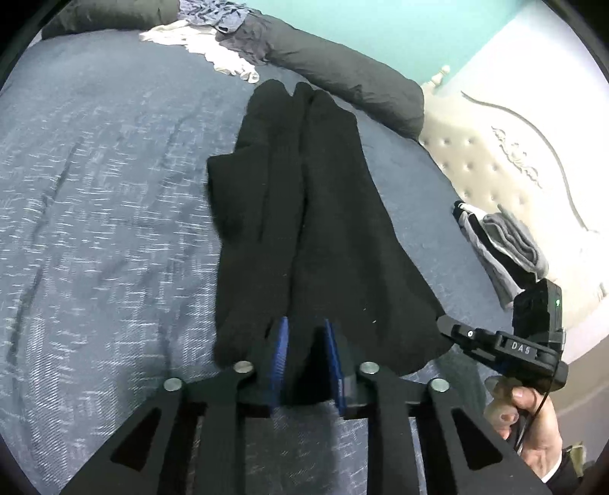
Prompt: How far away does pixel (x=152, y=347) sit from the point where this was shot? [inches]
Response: 4.1in.

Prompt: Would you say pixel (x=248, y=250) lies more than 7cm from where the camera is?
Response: Yep.

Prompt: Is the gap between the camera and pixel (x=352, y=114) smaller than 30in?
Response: Yep.

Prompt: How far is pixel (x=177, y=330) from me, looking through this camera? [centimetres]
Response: 12.1cm.

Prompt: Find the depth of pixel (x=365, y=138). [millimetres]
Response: 603mm.

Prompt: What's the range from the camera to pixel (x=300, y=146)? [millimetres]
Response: 246mm.

